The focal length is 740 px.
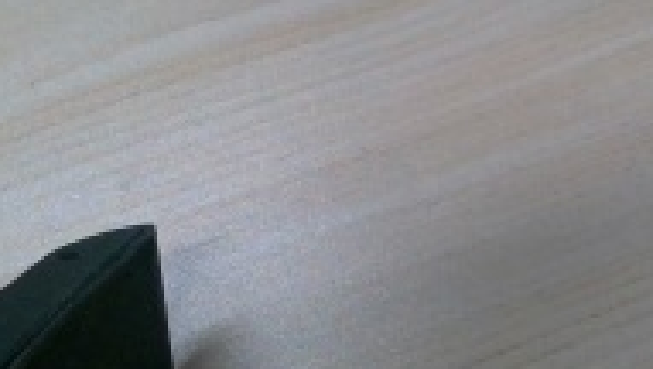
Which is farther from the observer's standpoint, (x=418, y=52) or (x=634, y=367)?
(x=418, y=52)

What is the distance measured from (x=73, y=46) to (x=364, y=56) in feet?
0.190

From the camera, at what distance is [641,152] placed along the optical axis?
0.430 ft

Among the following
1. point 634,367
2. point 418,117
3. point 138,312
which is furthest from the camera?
point 418,117

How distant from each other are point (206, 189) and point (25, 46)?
0.170ft

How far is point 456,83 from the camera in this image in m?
0.143

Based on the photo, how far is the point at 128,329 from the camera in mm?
87

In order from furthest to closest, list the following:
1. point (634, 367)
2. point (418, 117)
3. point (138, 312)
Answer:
point (418, 117) → point (634, 367) → point (138, 312)

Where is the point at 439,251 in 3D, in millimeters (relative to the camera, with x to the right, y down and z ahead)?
(20, 11, 126)

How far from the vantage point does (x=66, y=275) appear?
3.29 inches

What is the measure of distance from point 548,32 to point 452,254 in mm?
53

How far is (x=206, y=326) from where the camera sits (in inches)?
4.87

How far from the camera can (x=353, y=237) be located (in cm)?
12.9

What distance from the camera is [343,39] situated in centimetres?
15.1

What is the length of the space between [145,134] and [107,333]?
67 millimetres

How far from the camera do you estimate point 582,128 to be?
13.5cm

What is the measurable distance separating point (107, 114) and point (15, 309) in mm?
76

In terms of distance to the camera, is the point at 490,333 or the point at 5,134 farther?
the point at 5,134

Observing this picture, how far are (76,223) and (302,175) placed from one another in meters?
0.040

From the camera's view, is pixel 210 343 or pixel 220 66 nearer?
pixel 210 343

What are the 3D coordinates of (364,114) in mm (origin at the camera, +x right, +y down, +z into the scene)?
(8, -13, 141)

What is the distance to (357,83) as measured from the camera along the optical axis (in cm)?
14.5

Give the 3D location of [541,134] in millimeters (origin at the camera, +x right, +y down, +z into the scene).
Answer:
(40, -9, 135)
